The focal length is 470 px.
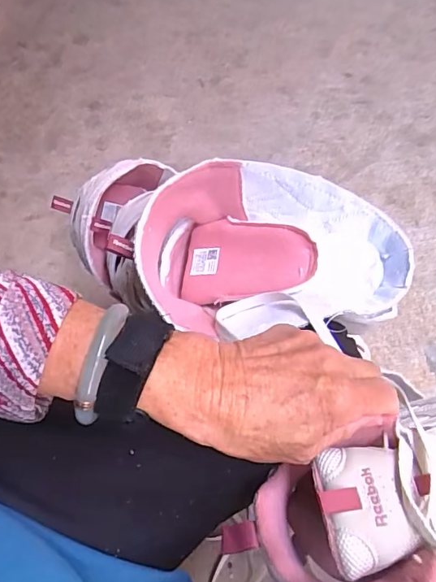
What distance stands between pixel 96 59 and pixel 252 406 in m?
1.115

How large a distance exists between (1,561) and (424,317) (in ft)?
2.246

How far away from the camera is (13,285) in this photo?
247 mm

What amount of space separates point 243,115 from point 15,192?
497 millimetres

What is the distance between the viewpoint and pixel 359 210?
37.8cm

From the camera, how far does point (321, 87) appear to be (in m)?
1.055

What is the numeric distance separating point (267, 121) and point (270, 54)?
0.215 metres

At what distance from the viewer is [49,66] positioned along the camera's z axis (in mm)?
1126

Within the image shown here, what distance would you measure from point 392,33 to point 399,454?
1134 mm

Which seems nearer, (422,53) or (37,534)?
(37,534)

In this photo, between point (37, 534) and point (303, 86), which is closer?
point (37, 534)

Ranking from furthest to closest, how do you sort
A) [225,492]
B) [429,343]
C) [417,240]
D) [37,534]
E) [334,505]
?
[417,240]
[429,343]
[225,492]
[37,534]
[334,505]

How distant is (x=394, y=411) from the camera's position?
271 millimetres

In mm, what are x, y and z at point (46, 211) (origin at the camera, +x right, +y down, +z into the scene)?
(-331, -153, 924)

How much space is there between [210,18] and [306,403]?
1.216 metres

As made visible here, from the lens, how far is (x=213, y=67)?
1.096 m

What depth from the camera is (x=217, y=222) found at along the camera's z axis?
42.8 cm

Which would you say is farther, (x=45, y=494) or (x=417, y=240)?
(x=417, y=240)

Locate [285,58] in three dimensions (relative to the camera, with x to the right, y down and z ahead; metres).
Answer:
(0.158, -0.544, 1.105)

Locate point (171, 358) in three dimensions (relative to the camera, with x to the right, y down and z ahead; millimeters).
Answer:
(-24, 36, 249)

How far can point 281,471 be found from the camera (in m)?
0.310

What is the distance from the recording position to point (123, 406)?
242 mm

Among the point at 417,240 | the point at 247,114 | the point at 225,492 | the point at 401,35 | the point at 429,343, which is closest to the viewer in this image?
the point at 225,492
